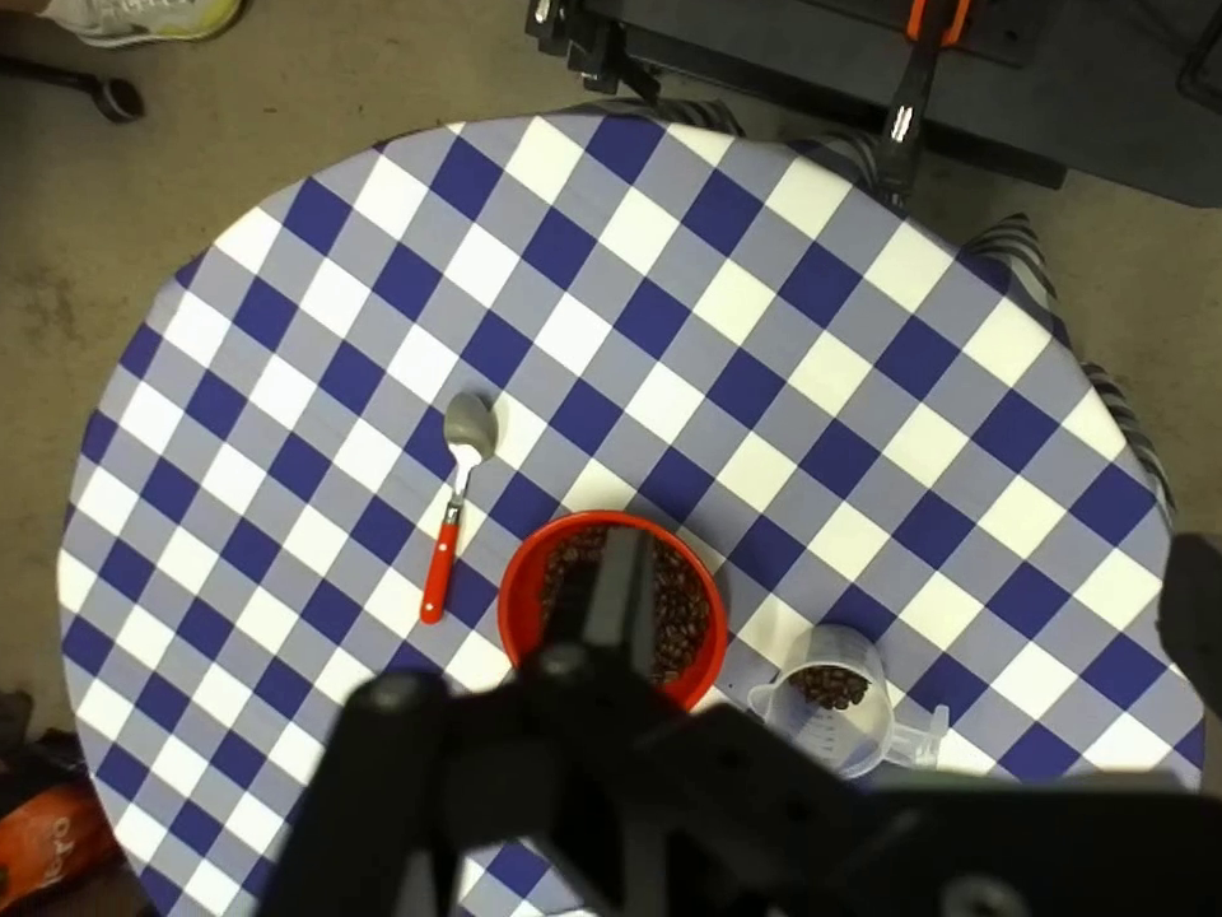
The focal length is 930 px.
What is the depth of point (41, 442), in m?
1.693
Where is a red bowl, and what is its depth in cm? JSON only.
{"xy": [526, 571], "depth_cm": 65.3}
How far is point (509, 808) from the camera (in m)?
0.114
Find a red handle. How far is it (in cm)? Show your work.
Location: (441, 568)
Endpoints: (428, 624), (455, 504)
Size in the image = sqrt((455 - 428)**2 + (624 - 504)**2) = 123 px
Real size ~ 9.6 cm
Distance = focal length * real size / size in the image = 930 * 9.6 / 123 = 72.6 cm
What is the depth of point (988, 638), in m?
0.660
